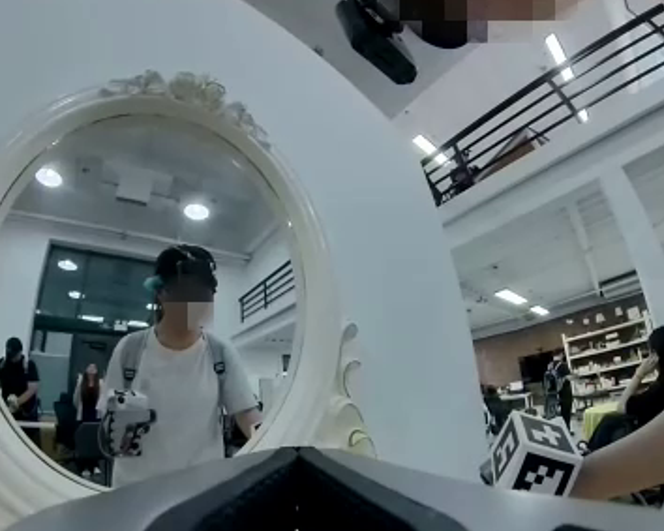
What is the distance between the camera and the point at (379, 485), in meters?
0.07
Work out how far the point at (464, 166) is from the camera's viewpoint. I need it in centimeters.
325
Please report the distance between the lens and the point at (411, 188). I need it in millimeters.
981
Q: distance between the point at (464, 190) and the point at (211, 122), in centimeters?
337
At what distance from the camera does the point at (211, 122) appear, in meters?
0.47
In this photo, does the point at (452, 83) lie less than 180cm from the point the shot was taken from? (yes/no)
no
